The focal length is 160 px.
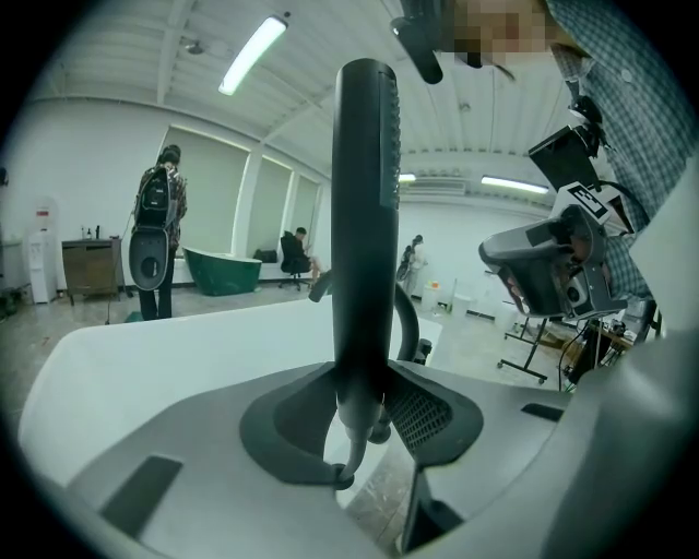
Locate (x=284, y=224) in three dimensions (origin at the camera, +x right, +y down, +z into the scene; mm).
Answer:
(-1451, -1185, 3329)

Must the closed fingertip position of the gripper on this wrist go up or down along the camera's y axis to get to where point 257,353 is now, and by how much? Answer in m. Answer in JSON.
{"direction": "down", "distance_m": 0.285}

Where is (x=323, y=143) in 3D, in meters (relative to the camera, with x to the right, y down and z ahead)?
(-0.530, -2.600, 2.611)

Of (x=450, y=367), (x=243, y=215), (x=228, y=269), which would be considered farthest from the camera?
(x=243, y=215)

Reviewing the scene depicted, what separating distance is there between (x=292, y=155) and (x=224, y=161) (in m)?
1.304

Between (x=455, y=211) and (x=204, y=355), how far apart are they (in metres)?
4.640

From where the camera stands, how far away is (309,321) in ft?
2.994

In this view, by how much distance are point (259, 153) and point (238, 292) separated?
8.659 feet

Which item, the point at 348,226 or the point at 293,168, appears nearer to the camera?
the point at 348,226

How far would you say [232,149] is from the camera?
6.866 ft

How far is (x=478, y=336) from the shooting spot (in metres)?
2.277

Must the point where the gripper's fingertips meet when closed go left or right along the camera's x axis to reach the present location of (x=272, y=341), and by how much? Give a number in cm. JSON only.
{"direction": "left", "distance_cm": 38.9}

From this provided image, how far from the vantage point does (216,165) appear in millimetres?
2004

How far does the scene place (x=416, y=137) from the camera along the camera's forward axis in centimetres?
203.2

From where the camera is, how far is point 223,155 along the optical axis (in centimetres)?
202.5

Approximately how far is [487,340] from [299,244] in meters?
3.778

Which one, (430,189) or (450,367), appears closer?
(450,367)

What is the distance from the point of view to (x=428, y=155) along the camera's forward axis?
2.329 metres

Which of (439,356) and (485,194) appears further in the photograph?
(485,194)

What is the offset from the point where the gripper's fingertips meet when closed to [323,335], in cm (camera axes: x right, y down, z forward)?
(-17.7, 29.6, 85.9)

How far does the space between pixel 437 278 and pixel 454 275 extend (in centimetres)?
42.8

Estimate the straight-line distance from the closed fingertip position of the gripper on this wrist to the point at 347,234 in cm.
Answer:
8.2

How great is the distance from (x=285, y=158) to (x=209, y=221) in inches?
78.79

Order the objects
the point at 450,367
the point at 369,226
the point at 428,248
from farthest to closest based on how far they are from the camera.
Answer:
1. the point at 428,248
2. the point at 450,367
3. the point at 369,226

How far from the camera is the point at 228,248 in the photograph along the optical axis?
8.547 feet

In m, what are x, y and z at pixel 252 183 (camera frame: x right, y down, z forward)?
(-1.861, -1.796, 2.584)

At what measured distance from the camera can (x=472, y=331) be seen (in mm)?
2488
